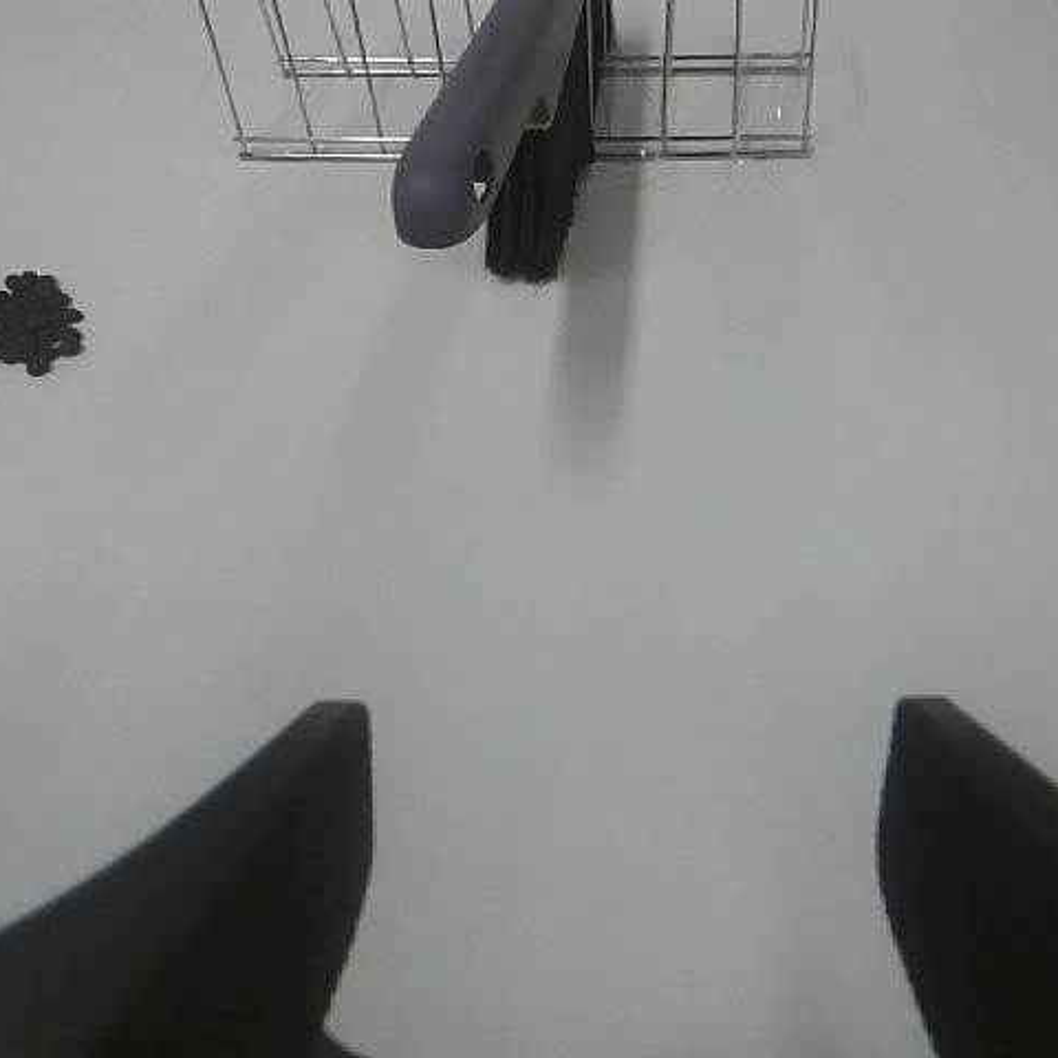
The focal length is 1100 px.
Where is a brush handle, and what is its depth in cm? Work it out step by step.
Position in the image: (503, 87)
Opposite edges: (443, 90), (520, 138)
Apparent span = sqrt((520 - 443)**2 + (138 - 90)**2) = 91 px
Real span ~ 3.0 cm
Distance from the camera = focal length * real span / apparent span = 1100 * 3.0 / 91 = 36.3 cm
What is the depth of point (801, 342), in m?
0.491
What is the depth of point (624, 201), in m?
0.559
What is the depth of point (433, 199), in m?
0.337
